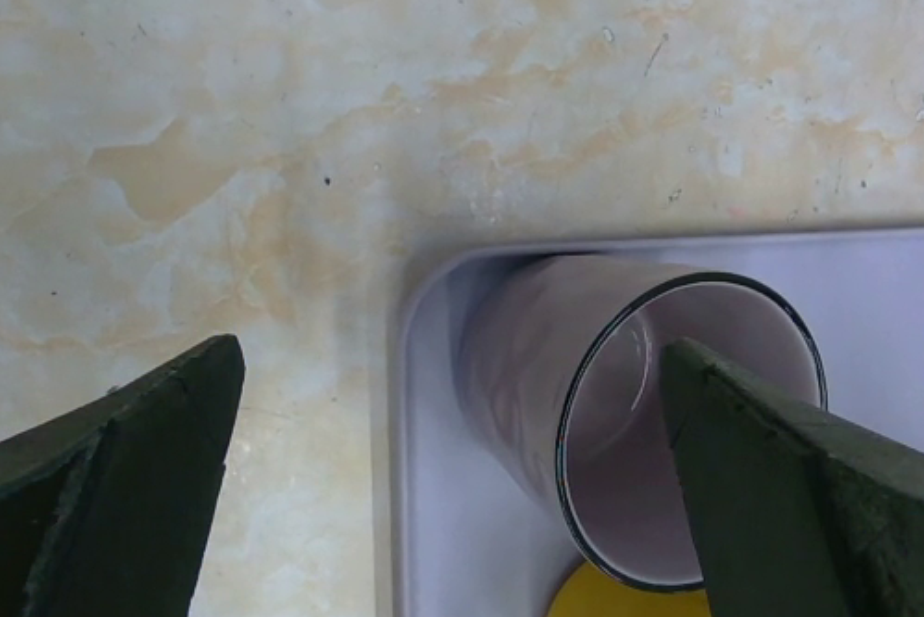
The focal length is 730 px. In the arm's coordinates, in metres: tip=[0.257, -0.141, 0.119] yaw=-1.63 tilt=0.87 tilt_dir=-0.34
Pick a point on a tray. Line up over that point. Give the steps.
Tray: pixel (908, 310)
Where the gripper would land: (357, 305)
Offset right in the image ~ 0.258 m
Offset up in the image ~ -0.012 m
Image right, in the arm's axes = (cos(yaw), sin(yaw)) = (cos(-1.63), sin(-1.63)) = (-0.059, -0.998)
Image up, in the arm's axes = (-sin(yaw), cos(yaw)) = (0.998, -0.059)
Move = offset right * image right + offset up * image up = 0.258 * (-0.059, -0.998) + (-0.012) * (0.998, -0.059) = (-0.027, -0.257) m
Goal = tip + move = (0.257, -0.141) + (-0.027, -0.257) = (0.230, -0.398) m
Distance to move = sqrt((-0.027)**2 + (-0.257)**2) = 0.258 m
Lined up already (within 0.02 m)? 0.258 >= 0.02, so no
